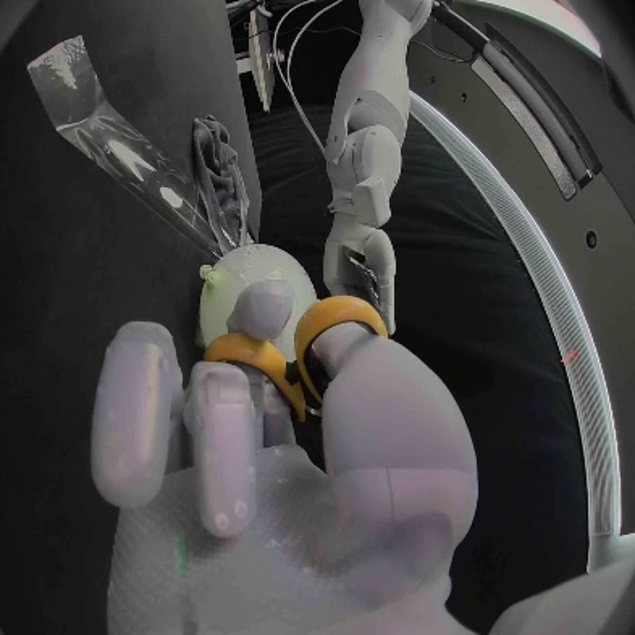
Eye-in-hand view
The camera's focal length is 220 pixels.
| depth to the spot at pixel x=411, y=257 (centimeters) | 109.0 |
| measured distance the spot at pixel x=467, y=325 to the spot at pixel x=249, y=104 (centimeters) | 268.1 |
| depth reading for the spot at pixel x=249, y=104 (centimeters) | 199.8 |
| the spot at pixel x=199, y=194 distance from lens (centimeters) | 27.2 |
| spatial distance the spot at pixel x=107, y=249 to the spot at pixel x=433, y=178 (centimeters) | 189.0 |
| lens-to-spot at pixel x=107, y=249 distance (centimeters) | 11.8 |
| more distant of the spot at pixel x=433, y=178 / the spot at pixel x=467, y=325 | spot at pixel x=433, y=178 |
